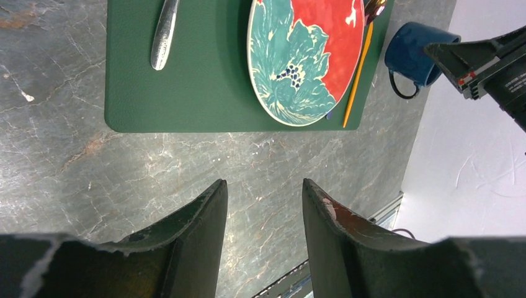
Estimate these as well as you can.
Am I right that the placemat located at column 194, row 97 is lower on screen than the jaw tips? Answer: no
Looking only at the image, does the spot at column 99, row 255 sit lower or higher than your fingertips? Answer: lower
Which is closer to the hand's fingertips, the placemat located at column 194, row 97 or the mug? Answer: placemat
